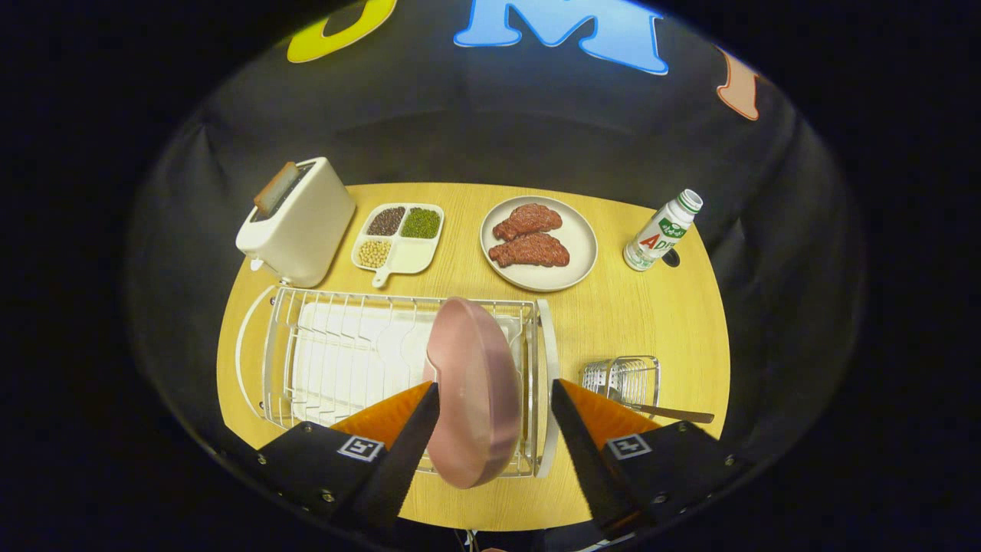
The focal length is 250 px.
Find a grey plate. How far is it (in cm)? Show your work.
Pixel: (582, 245)
Edges: (480, 243), (597, 243)
Apparent size = 597 - 480 = 117 px
True size ≈ 20.4 cm
Distance = focal length * true size / apparent size = 250 * 20.4 / 117 = 43.6 cm
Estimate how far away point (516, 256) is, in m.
0.396
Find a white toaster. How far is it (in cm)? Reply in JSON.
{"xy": [295, 225], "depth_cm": 27.3}
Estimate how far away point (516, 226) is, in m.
0.426
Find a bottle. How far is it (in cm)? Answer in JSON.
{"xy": [661, 231], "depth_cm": 31.5}
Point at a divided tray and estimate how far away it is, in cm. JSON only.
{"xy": [398, 238], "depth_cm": 40.9}
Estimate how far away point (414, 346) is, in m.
0.330
